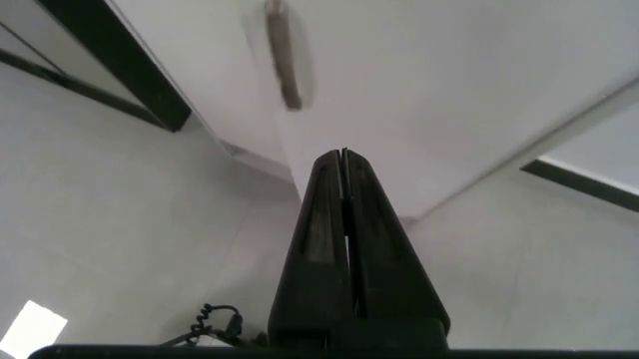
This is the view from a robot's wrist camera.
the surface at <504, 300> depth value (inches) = 33
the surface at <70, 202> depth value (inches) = 40
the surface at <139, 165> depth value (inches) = 41
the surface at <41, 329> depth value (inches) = 35
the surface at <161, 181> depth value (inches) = 40
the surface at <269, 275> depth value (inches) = 35
